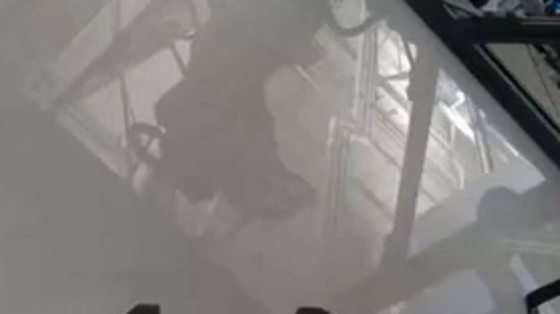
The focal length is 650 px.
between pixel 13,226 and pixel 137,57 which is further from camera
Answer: pixel 137,57
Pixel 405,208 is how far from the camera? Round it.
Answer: 38 cm
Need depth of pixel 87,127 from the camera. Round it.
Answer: 21 cm
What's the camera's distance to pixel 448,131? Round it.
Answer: 54 cm
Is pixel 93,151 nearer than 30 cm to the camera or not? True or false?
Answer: true
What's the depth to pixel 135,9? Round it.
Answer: 29 cm
